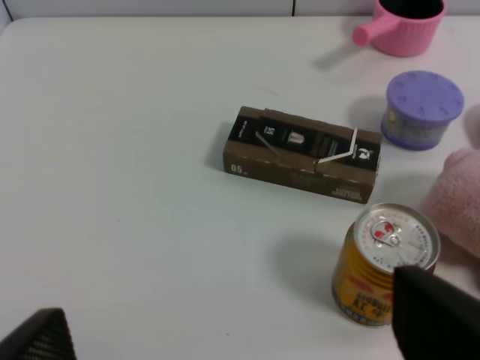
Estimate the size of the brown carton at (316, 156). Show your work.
True size: about 15.3 cm
Endpoints: (229, 138), (376, 169)
Size in the image = sqrt((376 - 229)^2 + (169 - 138)^2) = 150 px
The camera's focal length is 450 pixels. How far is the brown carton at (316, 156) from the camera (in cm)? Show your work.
Depth = focal length * true size / size in the image = 450 * 15.3 / 150 = 45.9 cm
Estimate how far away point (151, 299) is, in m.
0.405
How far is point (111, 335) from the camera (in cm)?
38.4
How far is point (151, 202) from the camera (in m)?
0.472
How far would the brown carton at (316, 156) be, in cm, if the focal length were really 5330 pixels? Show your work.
Depth = focal length * true size / size in the image = 5330 * 15.3 / 150 = 543.7 cm
